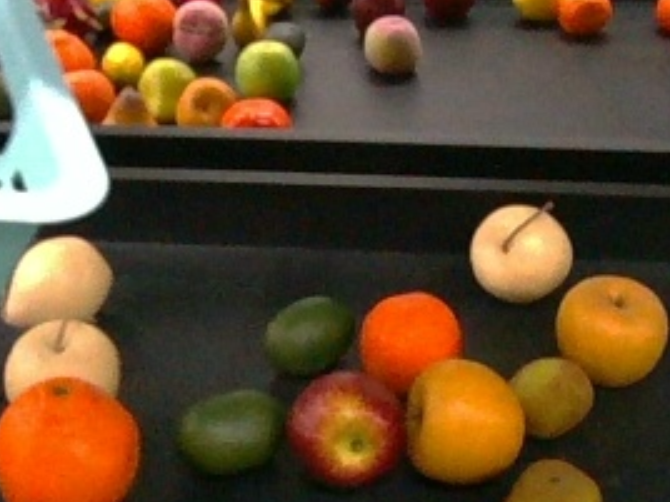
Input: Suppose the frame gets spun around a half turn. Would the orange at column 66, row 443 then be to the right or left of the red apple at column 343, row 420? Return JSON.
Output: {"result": "right"}
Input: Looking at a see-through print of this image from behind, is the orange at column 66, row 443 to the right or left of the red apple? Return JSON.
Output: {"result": "right"}
